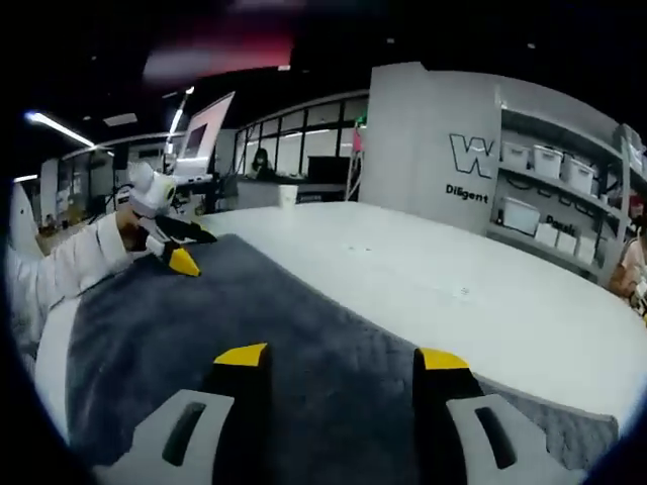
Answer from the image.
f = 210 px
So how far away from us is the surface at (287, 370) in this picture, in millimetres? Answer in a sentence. I'd say 146mm.
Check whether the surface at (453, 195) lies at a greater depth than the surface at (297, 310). yep
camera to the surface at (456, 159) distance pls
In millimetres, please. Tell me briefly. Somewhere near 2049mm.
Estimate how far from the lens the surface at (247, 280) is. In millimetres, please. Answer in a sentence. It's roughly 267mm from the lens.
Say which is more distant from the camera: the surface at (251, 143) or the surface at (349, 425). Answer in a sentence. The surface at (251, 143) sits farther back.
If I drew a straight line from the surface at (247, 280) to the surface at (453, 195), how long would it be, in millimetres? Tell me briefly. Around 2542mm, point to point.
